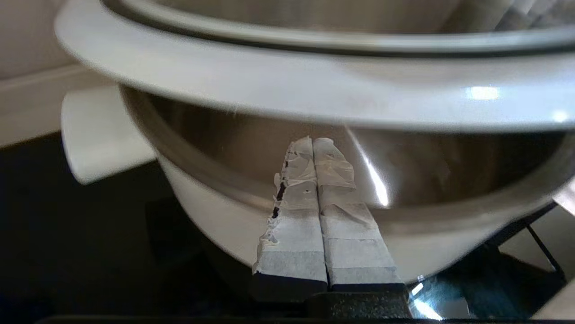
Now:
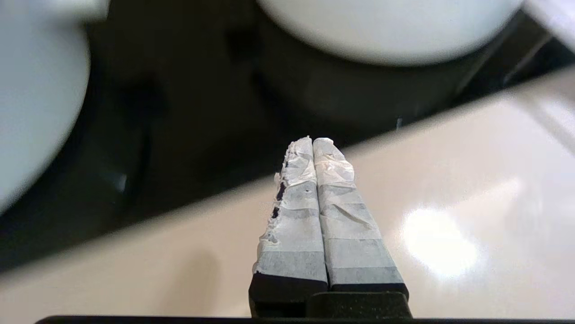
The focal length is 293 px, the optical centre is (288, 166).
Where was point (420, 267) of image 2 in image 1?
out of view
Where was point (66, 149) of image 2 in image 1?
out of view
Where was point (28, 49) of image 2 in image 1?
out of view
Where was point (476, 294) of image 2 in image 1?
out of view
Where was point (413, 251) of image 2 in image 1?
out of view
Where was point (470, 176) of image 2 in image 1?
out of view
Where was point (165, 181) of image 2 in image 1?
out of view
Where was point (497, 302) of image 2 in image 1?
out of view
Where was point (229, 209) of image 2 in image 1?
out of view
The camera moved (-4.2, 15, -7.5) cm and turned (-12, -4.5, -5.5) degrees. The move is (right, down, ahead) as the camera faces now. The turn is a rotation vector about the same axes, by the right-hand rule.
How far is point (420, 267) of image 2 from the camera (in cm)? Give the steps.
Same point in image 1: out of view, so can't triangulate
Depth by eye ≈ 22.8 cm
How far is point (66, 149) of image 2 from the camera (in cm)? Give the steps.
Same point in image 1: out of view, so can't triangulate
Depth by eye ≈ 25.8 cm
